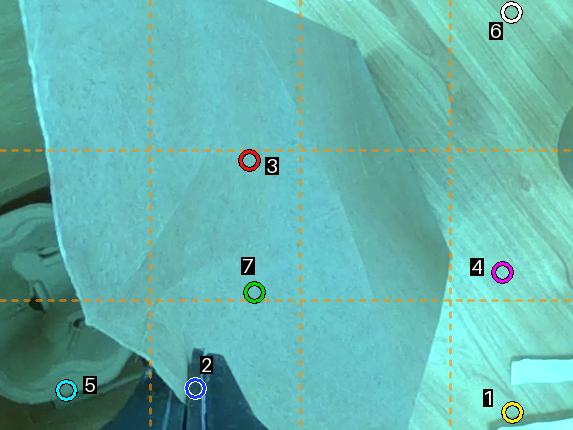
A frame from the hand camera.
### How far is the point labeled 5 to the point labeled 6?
about 0.314 metres

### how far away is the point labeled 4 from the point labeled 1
about 0.080 metres

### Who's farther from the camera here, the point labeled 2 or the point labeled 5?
the point labeled 5

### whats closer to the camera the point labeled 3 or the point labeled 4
the point labeled 3

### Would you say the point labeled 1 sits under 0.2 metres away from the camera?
no

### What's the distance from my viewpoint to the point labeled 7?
about 0.161 metres

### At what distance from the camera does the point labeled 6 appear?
about 0.418 metres

